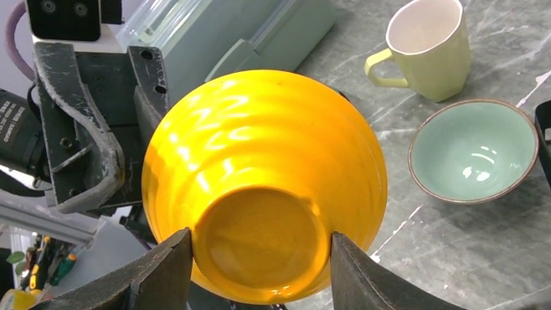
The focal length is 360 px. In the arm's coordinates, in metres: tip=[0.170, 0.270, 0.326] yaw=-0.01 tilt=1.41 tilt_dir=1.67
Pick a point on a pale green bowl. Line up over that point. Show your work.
Pale green bowl: pixel (474, 143)
Spot straight below the gripper: (261, 239)
Error right in the image ~ 0.086 m
Error up in the image ~ 0.189 m
Image right, in the arm's axes = (cos(yaw), sin(yaw)) = (cos(-0.01), sin(-0.01)) = (1.000, -0.010)
Image up, in the arm's axes = (-sin(yaw), cos(yaw)) = (0.010, 1.000)
Move = error right * image right + error up * image up = 0.086 * (1.000, -0.010) + 0.189 * (0.010, 1.000) = (0.088, 0.188) m
Goal = tip + move = (0.170, 0.270) + (0.088, 0.188) = (0.258, 0.458) m
Length of the move = sqrt(0.088**2 + 0.188**2) = 0.208 m
Lined up before moving (within 0.02 m)? 0.208 >= 0.02, so no
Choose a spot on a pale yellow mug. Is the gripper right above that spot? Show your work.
Pale yellow mug: pixel (424, 36)
Spot straight below the gripper: (261, 239)
Error right in the image ~ 0.072 m
Error up in the image ~ 0.315 m
Image right, in the arm's axes = (cos(yaw), sin(yaw)) = (cos(-0.01), sin(-0.01)) = (1.000, -0.010)
Image up, in the arm's axes = (-sin(yaw), cos(yaw)) = (0.010, 1.000)
Move = error right * image right + error up * image up = 0.072 * (1.000, -0.010) + 0.315 * (0.010, 1.000) = (0.075, 0.314) m
Goal = tip + move = (0.170, 0.270) + (0.075, 0.314) = (0.245, 0.584) m
Length of the move = sqrt(0.075**2 + 0.314**2) = 0.323 m
Lined up (within 0.02 m)? 0.323 >= 0.02, so no
